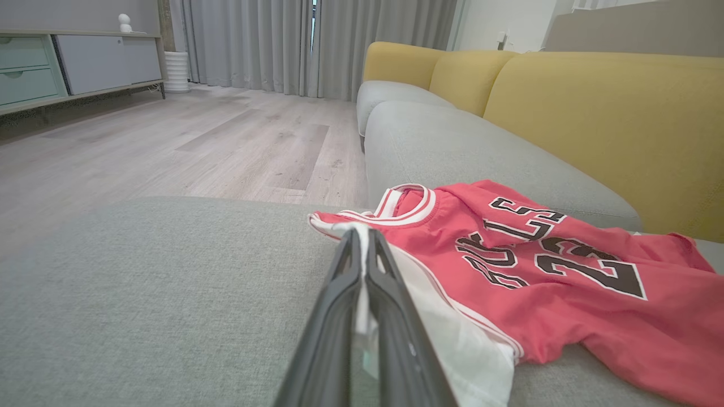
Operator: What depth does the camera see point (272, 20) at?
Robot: 113.1 in
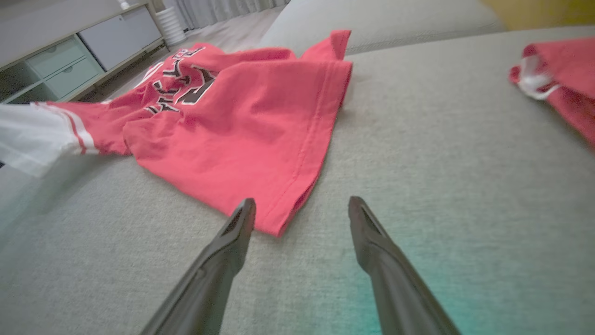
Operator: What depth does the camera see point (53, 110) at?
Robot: 9.6 in
